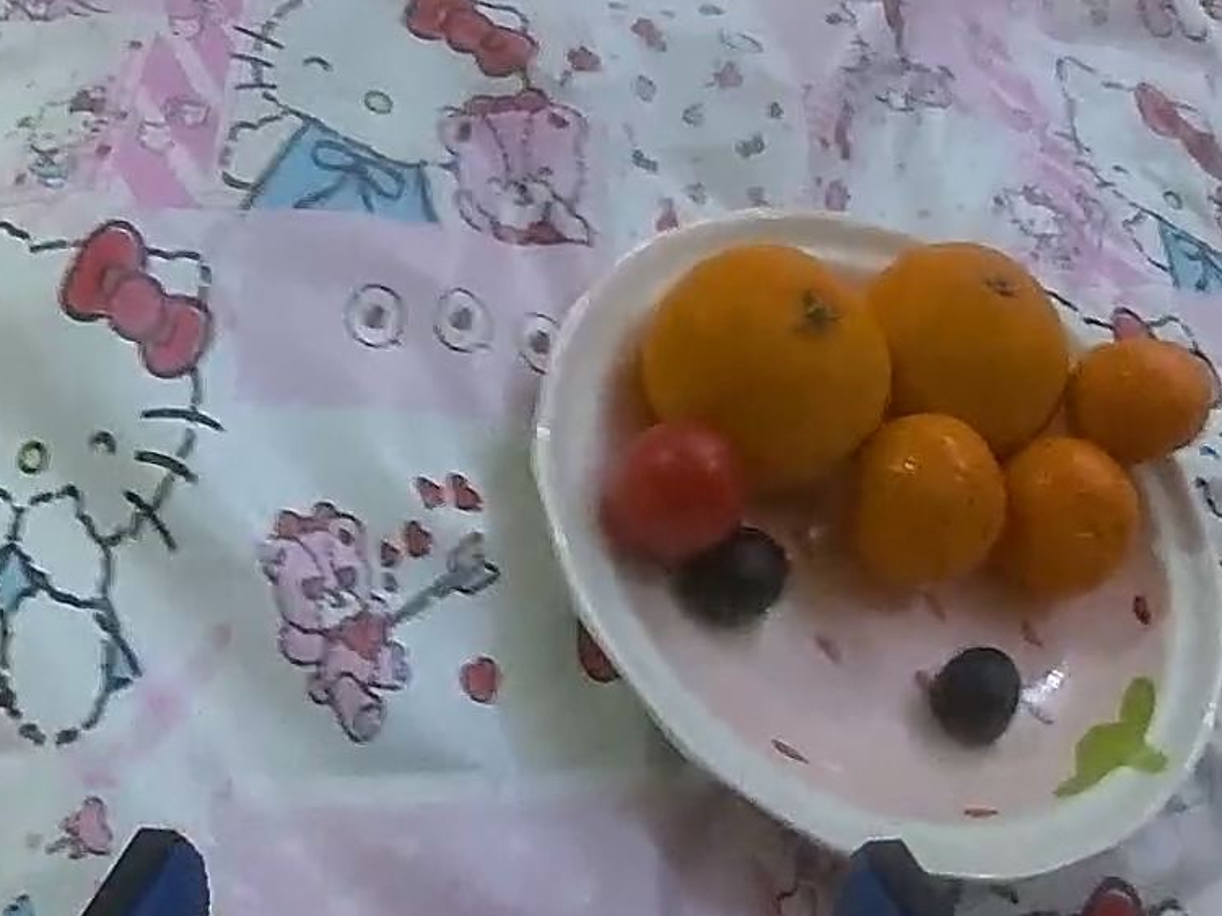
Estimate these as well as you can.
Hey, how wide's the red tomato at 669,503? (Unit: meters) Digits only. 0.031
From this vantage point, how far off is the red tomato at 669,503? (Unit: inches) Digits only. 8.4
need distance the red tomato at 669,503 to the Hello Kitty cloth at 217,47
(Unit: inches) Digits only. 8.1
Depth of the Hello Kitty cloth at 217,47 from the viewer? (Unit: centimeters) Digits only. 27.1
